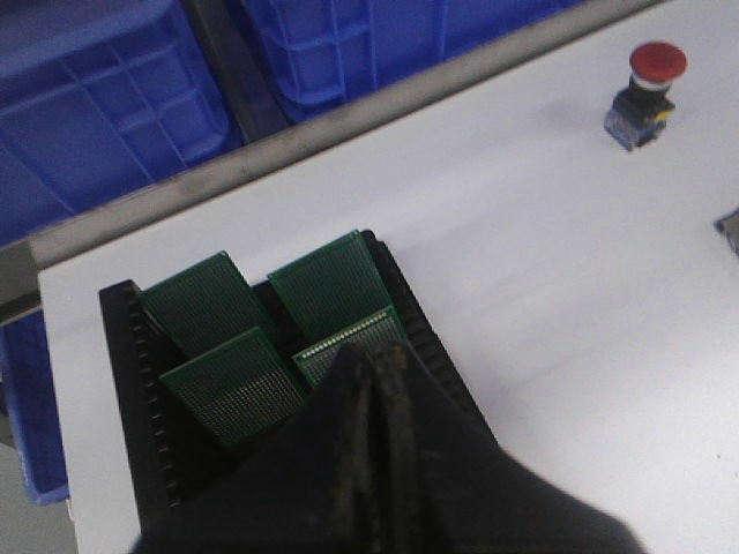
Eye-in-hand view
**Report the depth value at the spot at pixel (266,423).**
34.9 cm

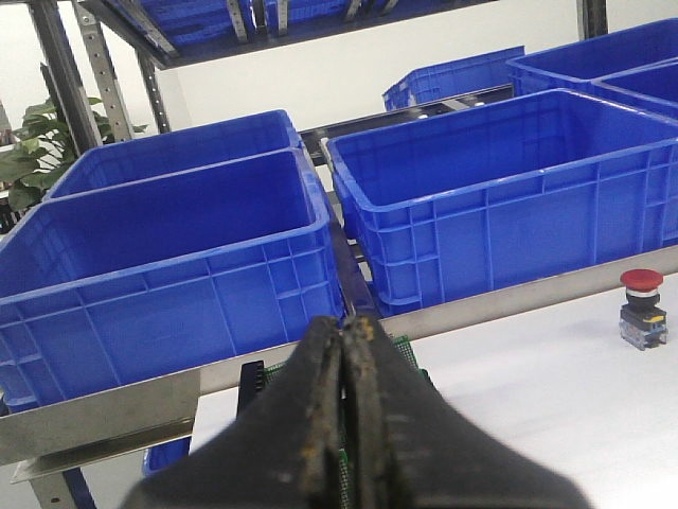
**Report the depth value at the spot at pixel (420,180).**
91.4 cm

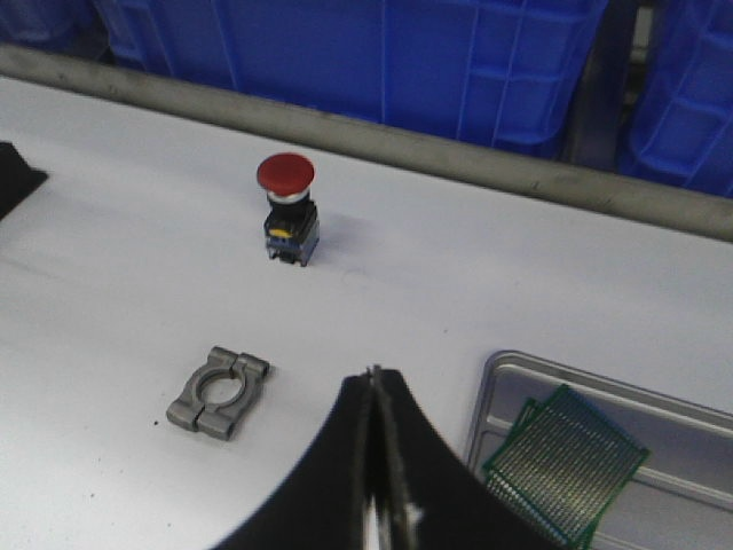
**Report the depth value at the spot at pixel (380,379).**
10.8 cm

